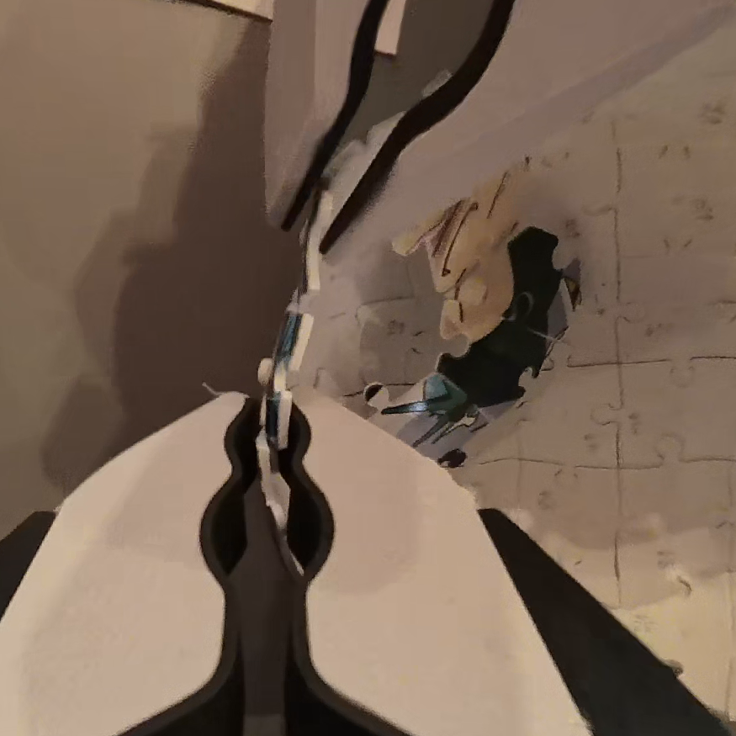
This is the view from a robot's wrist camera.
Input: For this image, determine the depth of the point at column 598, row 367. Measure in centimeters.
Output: 18.5 cm
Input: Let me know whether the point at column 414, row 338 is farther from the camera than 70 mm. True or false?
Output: true
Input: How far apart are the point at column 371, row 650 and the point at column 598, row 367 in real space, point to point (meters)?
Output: 0.130 m
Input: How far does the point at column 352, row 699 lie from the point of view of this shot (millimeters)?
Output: 65 mm
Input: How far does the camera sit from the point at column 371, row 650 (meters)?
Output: 0.071 m
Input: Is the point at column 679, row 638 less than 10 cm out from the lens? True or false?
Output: false
